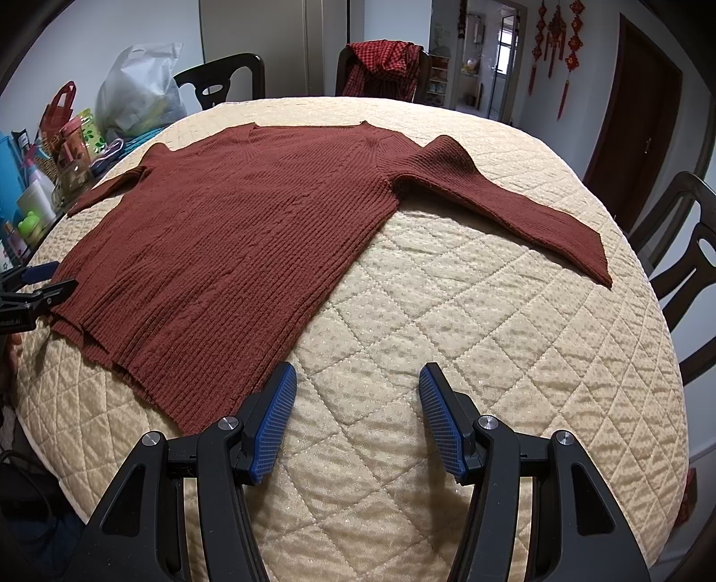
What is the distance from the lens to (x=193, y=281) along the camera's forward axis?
0.498ft

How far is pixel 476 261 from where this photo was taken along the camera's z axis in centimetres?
17.0

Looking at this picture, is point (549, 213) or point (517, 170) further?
point (517, 170)

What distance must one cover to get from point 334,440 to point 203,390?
66 millimetres

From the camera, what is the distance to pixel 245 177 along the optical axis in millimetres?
239

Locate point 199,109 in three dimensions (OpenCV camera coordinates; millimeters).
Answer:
(-572, -699, 708)

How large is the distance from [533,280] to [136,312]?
10.43 inches

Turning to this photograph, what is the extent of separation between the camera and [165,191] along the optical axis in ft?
0.78

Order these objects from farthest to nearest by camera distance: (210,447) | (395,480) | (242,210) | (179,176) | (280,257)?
(179,176) → (242,210) → (280,257) → (395,480) → (210,447)

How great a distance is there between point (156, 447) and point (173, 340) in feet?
0.27

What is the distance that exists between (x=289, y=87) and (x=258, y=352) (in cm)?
125.2

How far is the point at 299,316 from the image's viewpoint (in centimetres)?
13.9

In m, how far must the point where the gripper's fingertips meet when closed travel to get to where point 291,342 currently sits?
0.04

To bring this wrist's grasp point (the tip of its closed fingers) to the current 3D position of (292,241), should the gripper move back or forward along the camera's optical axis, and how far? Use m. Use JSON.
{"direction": "forward", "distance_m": 0.044}

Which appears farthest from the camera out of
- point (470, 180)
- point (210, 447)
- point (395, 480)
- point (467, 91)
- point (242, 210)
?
point (467, 91)

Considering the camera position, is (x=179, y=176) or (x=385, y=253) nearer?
(x=385, y=253)

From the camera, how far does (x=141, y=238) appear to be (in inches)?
7.27

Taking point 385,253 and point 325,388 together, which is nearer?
point 325,388

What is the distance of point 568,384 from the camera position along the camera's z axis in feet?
0.37

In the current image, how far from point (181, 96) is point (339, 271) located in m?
1.05

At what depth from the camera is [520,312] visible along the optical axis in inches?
5.65

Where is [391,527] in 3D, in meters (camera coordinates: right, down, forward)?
(0.014, 0.087, 0.079)

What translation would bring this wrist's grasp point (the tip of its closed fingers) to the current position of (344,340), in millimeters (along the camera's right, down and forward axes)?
(-6, -17, 5)

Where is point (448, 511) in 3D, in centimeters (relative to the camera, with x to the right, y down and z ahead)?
(3.7, 8.4, 8.2)

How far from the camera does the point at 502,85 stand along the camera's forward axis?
2301mm

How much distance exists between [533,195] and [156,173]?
0.47m

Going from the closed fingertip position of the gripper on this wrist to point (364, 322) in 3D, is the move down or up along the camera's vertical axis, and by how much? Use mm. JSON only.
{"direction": "up", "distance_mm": 25}
